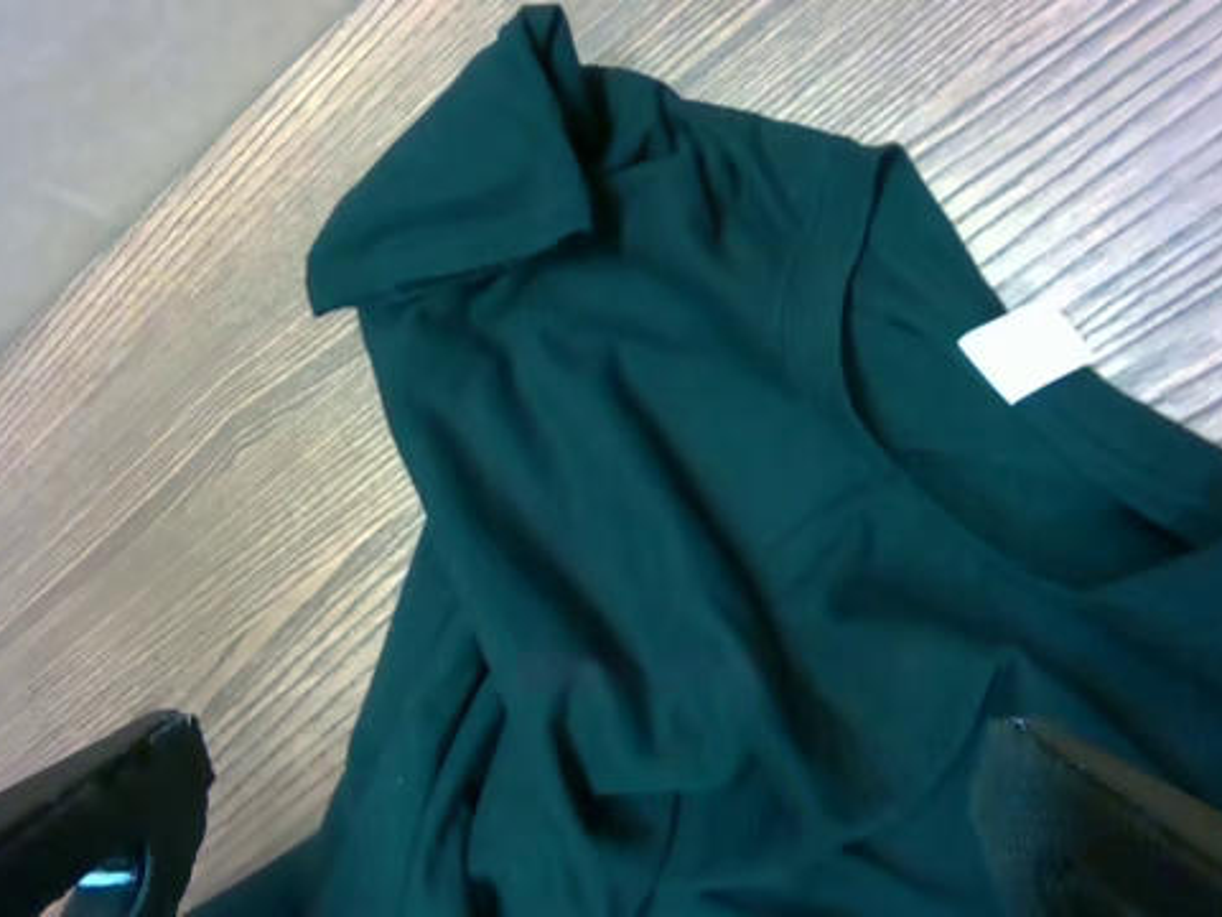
Please work out how wide the small white tag is. Give it in cm. -> 3.3 cm
How far off is the small white tag at (1024, 347) from the fabric at (782, 561) in cm? -> 11.3 cm
